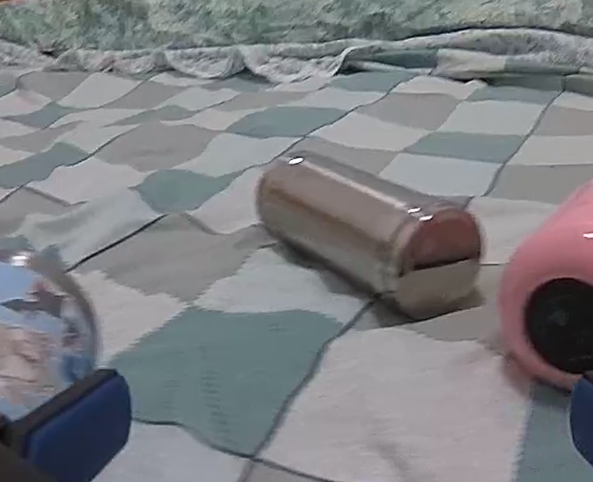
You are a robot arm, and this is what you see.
**Question:** what's the real distance point (x=15, y=356) to point (x=243, y=68)
A rough figure will do.
**Answer:** roughly 87 cm

**Question:** Which of point (x=365, y=46) and point (x=46, y=41) is the camera farther from?
**Answer:** Point (x=46, y=41), I'd say.

**Question:** Find a steel bottle. Give the pixel, then the depth in cm.
**Answer:** (x=368, y=232), 37 cm

